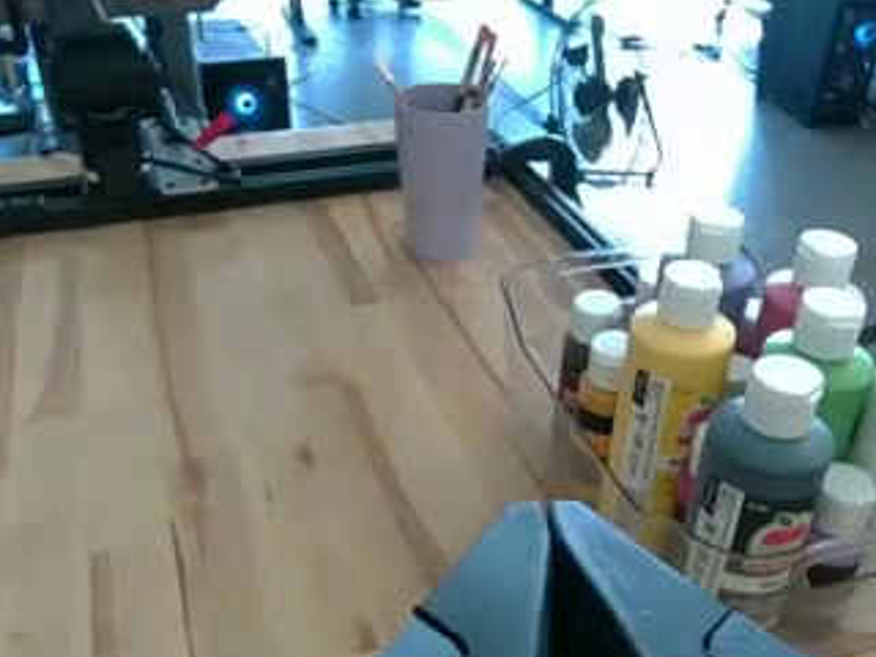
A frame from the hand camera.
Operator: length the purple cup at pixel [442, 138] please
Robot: close to 141 millimeters
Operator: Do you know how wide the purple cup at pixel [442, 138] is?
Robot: About 66 millimeters.
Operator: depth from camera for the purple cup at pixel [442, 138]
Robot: Depth: 684 millimeters.
